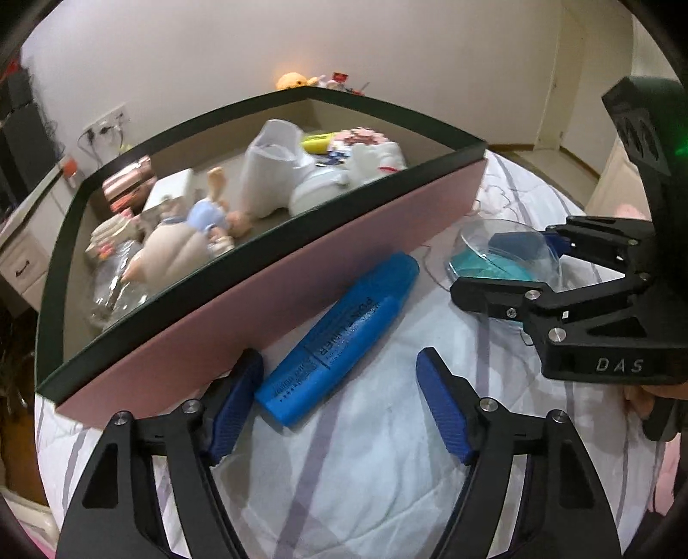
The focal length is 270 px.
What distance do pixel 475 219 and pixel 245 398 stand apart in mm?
182

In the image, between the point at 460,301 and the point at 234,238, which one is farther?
the point at 234,238

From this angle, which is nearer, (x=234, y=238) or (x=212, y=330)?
(x=212, y=330)

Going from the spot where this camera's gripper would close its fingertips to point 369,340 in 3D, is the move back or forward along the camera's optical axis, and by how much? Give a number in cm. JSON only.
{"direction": "back", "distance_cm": 1.9}

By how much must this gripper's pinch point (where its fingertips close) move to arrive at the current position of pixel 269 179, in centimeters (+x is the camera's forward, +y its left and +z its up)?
(0.4, 3.7, 9.2)

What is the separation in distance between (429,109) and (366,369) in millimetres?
1806

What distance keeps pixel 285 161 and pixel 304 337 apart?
9.1 cm

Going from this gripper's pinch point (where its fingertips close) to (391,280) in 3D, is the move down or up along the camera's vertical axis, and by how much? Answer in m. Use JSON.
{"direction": "up", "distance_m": 0.036}

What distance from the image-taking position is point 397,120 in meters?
0.19

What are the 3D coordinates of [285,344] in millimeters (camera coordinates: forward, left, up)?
(119, 24, -29)

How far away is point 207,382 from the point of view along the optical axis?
4.09 inches

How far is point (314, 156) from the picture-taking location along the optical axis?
0.731 ft

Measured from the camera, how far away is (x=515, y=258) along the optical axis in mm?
124

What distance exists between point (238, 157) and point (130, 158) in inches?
4.61

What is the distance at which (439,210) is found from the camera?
141 millimetres

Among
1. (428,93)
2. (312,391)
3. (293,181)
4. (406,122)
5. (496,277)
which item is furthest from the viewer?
(428,93)

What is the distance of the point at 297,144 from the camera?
157 mm

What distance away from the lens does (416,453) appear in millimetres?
87

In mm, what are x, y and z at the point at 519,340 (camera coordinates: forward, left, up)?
(115, -97, -31)

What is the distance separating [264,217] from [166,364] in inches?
4.47

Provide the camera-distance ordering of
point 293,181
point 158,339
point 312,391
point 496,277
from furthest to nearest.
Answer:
point 293,181 → point 496,277 → point 312,391 → point 158,339

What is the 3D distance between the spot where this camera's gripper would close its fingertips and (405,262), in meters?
0.06

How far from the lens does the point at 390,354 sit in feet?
0.38

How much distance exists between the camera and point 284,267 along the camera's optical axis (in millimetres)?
92

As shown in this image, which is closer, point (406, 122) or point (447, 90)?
point (406, 122)

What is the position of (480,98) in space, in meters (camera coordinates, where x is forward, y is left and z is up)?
(1.420, -1.081, 1.389)

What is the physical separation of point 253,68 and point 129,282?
48.47 inches
